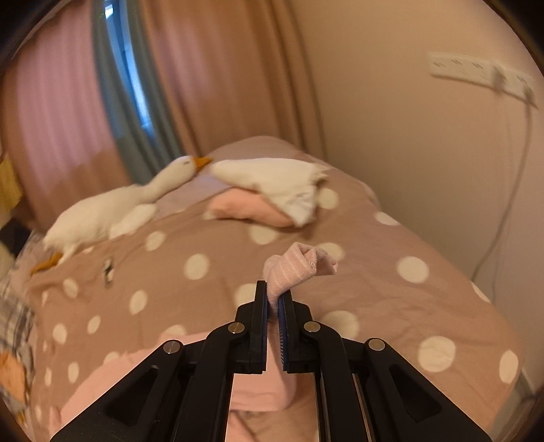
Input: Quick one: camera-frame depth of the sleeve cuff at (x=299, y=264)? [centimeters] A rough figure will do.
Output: 12 cm or so.
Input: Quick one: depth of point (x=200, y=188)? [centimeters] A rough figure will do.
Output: 81 cm or so.
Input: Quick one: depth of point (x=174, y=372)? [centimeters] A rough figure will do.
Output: 5 cm or so.
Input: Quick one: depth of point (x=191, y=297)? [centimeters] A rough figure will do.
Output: 45 cm or so.
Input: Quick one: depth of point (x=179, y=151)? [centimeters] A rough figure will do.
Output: 111 cm or so.
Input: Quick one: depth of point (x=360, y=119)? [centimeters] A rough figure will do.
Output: 94 cm or so.
